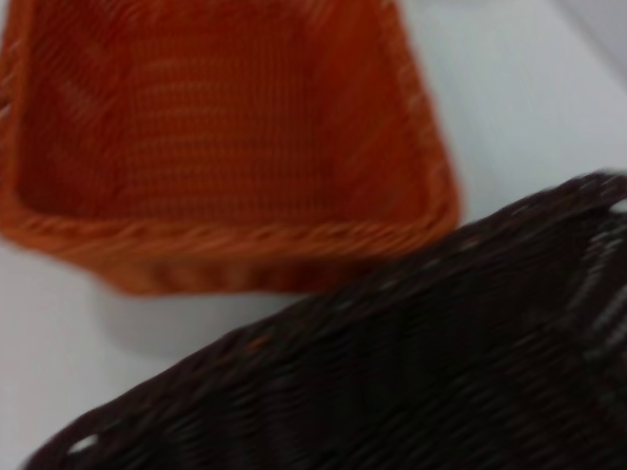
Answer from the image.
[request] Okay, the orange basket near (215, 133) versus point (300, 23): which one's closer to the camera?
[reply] The orange basket near (215, 133)
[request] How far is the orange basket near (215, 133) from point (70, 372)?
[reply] 163 millimeters
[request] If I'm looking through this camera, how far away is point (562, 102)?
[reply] 462 millimeters
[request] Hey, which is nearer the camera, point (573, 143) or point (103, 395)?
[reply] Point (103, 395)
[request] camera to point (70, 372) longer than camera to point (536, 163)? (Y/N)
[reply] N
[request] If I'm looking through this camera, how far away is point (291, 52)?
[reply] 445 millimeters
